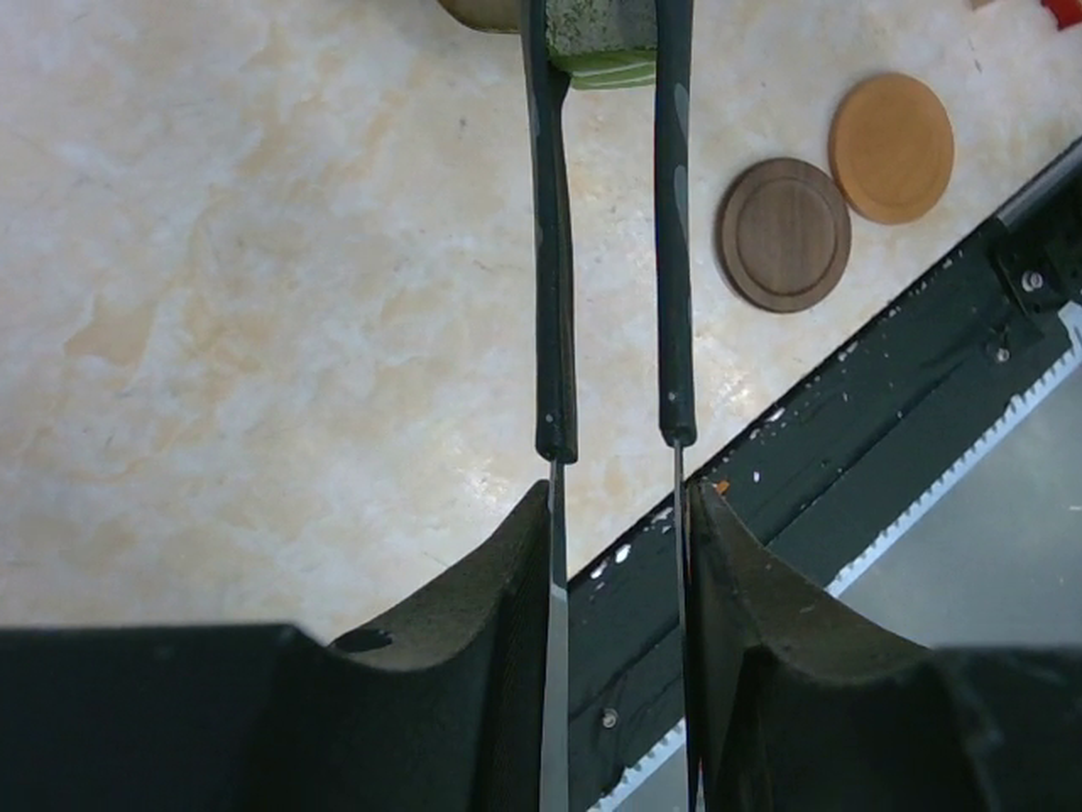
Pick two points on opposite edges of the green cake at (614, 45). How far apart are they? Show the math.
Real size: about 2.1 cm
Endpoints: (548, 45), (655, 45)
Size in the image = 655 - 548 = 107 px
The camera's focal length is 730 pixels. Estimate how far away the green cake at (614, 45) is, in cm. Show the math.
Depth = focal length * real size / size in the image = 730 * 2.1 / 107 = 14.3 cm
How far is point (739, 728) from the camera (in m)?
0.080
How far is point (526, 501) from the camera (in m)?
0.132
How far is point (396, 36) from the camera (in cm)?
35.5
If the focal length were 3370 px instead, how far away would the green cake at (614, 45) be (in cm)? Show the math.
Depth = focal length * real size / size in the image = 3370 * 2.1 / 107 = 66.1 cm
